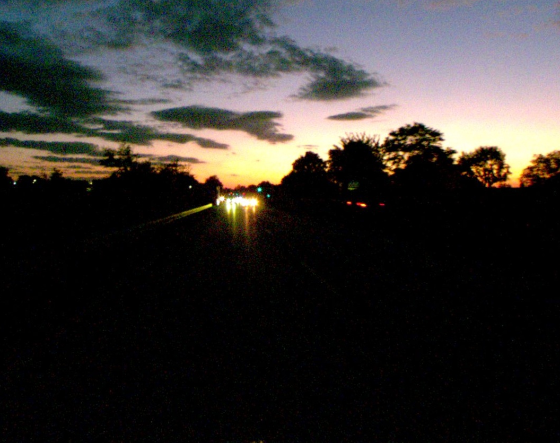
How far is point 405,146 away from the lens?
57146 millimetres

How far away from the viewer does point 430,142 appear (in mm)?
57464

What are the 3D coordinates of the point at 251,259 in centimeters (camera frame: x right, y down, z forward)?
(-78, 100, 1278)

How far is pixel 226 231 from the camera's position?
23358 mm

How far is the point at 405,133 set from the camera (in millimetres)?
61170

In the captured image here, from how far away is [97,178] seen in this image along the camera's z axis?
2752 inches

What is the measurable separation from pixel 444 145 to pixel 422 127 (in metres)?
3.54

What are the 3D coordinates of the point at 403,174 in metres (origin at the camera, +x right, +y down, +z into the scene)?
(14.13, -5.48, 57.73)

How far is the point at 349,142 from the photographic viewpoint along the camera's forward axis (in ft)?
252

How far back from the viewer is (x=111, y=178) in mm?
75006

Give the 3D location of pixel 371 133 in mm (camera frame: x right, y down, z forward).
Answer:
(14379, -13926, 78563)

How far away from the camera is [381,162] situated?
77.3 m

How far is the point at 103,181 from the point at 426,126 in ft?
158

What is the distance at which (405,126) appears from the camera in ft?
203

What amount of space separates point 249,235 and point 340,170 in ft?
196
